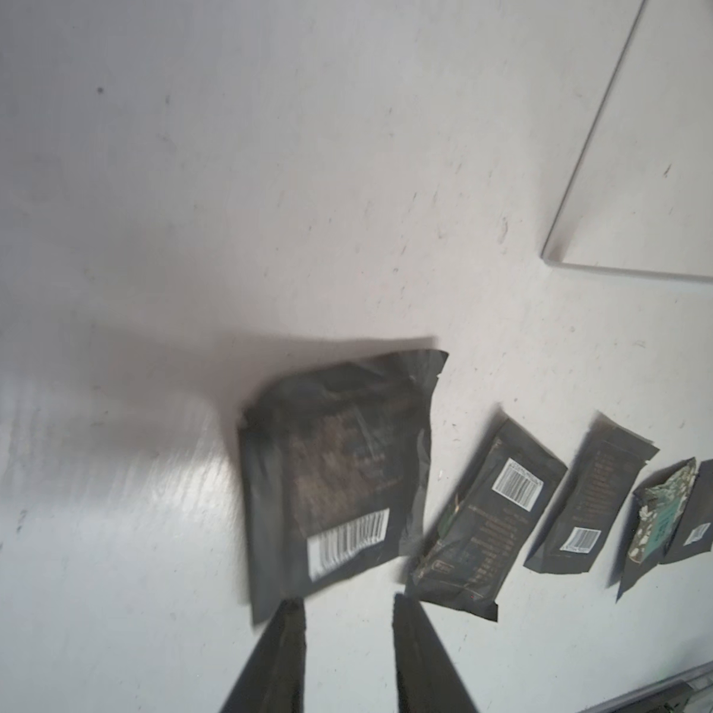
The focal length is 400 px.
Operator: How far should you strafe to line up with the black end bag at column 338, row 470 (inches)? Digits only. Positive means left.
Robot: -0.2
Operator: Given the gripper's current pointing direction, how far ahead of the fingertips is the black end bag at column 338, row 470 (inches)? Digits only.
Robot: 2.2
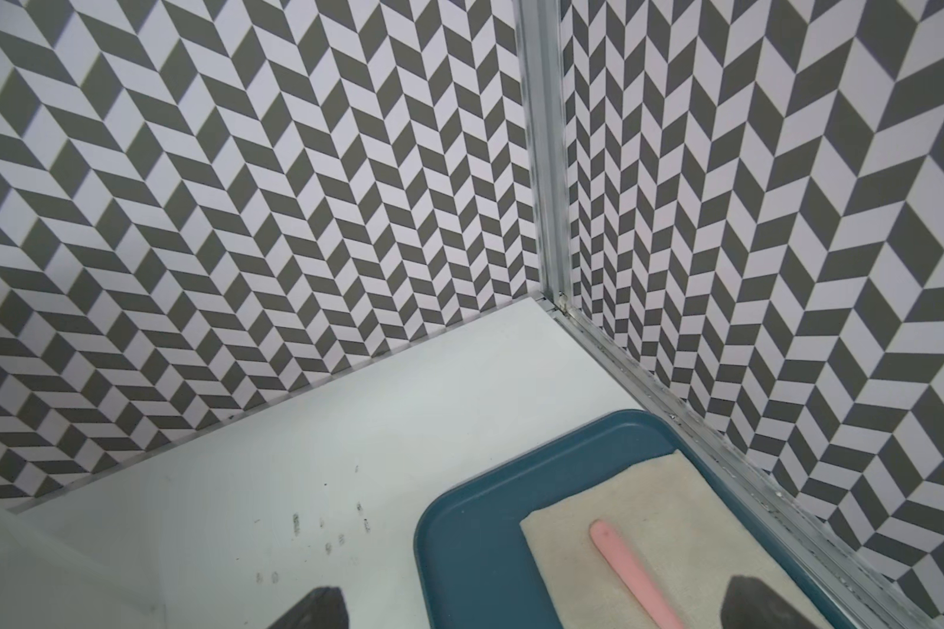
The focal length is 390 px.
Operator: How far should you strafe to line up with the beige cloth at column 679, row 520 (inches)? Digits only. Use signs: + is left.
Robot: -4.8
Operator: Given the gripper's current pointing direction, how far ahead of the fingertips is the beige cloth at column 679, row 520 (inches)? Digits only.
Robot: 6.2
